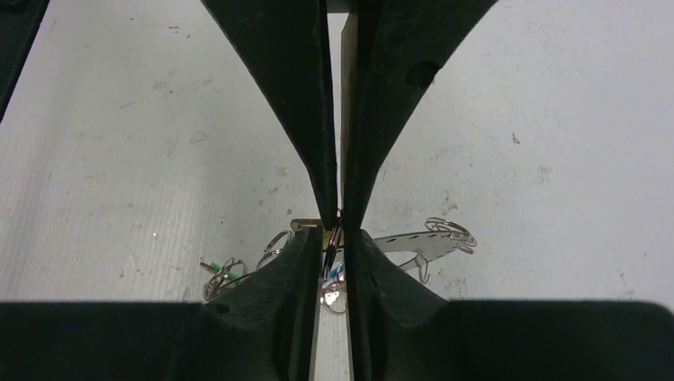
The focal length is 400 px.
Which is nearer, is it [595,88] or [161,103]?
[161,103]

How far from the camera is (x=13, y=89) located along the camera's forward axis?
31.2 cm

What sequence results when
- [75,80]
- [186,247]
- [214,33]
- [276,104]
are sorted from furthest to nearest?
[214,33], [75,80], [186,247], [276,104]

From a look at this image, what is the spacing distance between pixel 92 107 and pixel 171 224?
0.119m

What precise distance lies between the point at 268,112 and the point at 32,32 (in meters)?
0.210

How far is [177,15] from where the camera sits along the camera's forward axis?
1.167ft

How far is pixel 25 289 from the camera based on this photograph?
0.846 ft

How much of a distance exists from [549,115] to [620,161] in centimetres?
7.6

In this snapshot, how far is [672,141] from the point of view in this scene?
37.5cm

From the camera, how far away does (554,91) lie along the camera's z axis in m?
0.379

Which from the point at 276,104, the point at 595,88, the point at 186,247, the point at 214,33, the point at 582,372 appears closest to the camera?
the point at 582,372

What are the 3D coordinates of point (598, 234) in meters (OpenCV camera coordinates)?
(0.220, 0.037, 0.327)

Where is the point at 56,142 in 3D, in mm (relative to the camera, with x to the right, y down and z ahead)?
(-212, -37, 298)

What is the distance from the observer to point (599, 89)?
1.272ft

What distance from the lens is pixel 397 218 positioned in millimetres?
310

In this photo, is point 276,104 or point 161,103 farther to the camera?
point 161,103

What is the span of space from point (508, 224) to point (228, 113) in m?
0.246

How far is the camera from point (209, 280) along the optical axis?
0.275 m

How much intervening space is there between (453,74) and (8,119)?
37.1 cm

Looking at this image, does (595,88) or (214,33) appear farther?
(595,88)

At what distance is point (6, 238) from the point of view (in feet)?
0.879

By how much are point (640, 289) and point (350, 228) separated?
304 millimetres

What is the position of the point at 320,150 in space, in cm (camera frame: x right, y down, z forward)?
(-0.4, -1.1, 10.9)
